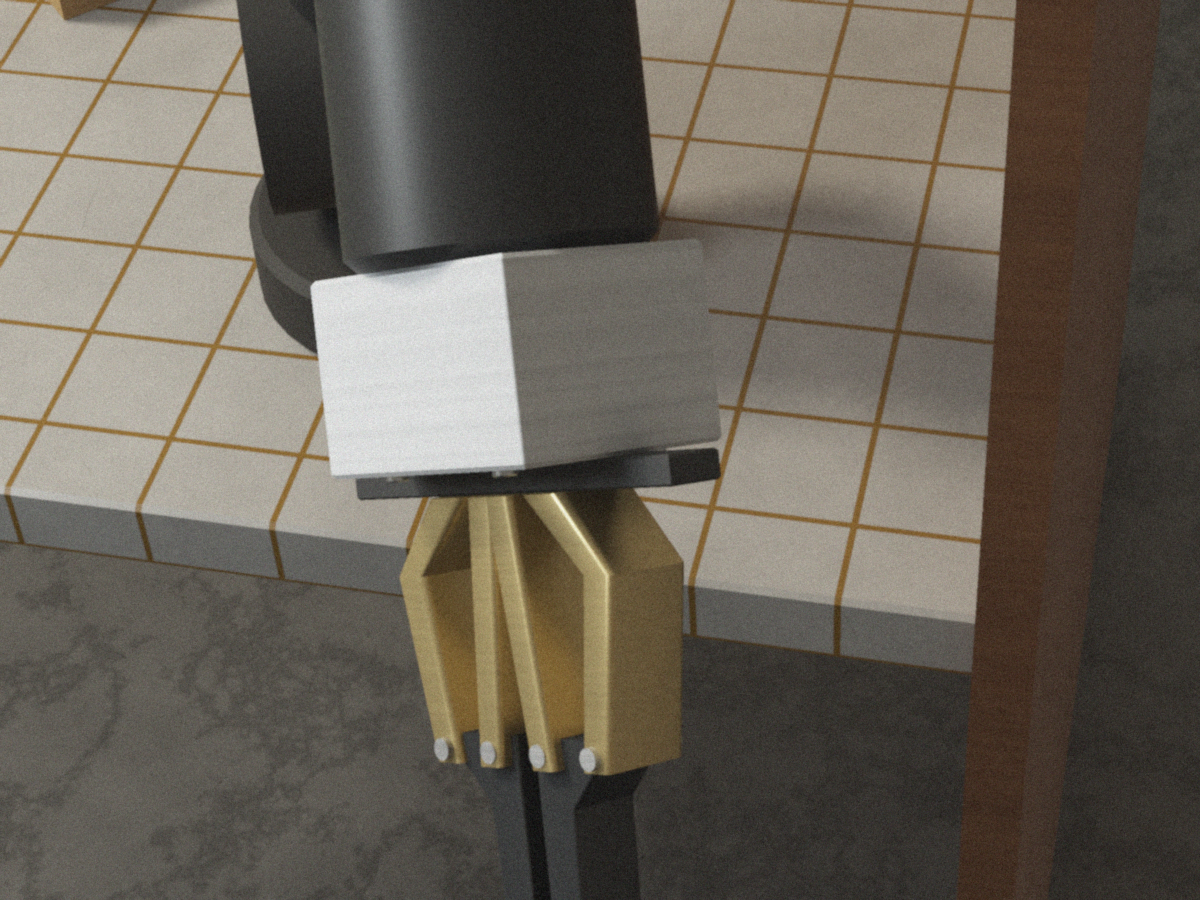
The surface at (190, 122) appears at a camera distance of 105.3 cm.
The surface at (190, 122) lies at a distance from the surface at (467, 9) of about 58.4 cm.
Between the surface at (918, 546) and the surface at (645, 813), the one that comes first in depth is the surface at (918, 546).
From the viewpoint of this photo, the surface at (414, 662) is 201.8 cm away.
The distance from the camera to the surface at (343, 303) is 52.0 cm.
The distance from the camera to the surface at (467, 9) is 48.9 cm.
